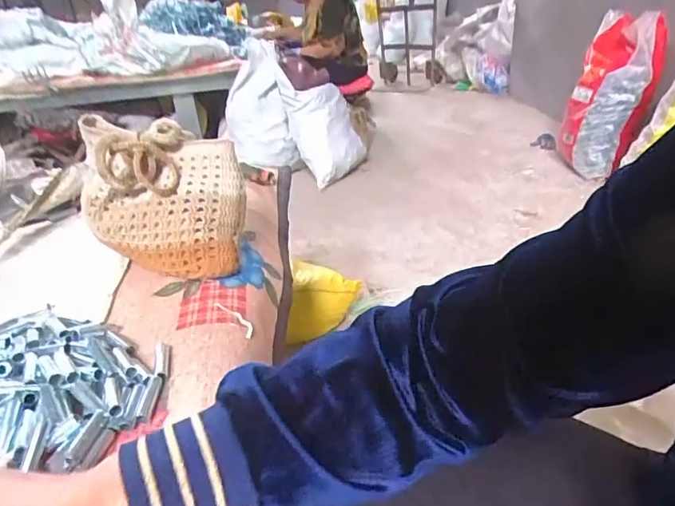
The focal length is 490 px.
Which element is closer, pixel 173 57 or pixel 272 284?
pixel 272 284

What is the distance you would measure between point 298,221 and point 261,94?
67.2 cm

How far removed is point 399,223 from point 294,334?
756 millimetres

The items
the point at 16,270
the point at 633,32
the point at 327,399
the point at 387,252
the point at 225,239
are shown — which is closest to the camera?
the point at 327,399

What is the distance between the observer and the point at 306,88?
2204 millimetres

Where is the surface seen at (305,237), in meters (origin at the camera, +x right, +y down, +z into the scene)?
(-0.115, -0.056, 1.749)

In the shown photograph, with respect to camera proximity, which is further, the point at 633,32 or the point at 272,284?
the point at 633,32

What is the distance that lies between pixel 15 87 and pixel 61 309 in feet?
7.27

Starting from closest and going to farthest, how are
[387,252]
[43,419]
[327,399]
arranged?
[327,399], [43,419], [387,252]

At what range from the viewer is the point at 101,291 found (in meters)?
0.57

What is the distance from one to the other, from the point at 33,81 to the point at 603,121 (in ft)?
8.28

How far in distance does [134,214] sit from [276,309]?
19.7 centimetres

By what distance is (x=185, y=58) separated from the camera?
7.006ft

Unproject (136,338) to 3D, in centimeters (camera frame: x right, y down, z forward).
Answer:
(-20.4, 8.7, 49.5)

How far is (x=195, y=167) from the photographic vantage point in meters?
0.57

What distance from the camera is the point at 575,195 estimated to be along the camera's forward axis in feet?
5.97

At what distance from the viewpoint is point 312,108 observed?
7.122ft

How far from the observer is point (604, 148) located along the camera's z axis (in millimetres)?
2034

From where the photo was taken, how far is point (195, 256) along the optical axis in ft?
1.85

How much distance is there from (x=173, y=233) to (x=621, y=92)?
2.06 metres

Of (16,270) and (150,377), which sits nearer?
(150,377)

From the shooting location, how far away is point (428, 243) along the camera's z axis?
5.295ft

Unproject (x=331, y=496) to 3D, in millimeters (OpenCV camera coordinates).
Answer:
(-3, 142, 284)
